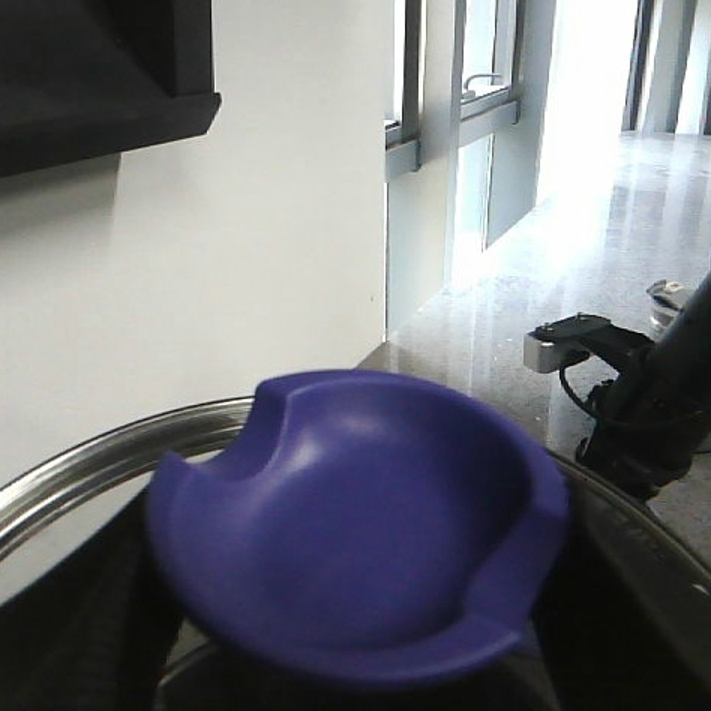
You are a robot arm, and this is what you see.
Where in the image do you see a steel-rimmed lid, and how far from the camera (in centimeters)? -> <27, 500>, 16.9 cm
Give a pixel on a dark blue knob, and its distance along the optical axis in centimeters. -> <357, 528>, 10.5 cm
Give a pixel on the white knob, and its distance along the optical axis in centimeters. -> No white knob in view, so I can't say.
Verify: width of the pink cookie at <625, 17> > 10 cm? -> I don't see the pink cookie anywhere in the frame.
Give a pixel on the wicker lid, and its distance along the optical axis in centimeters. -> I can't tell, because I don't see any wicker lid.
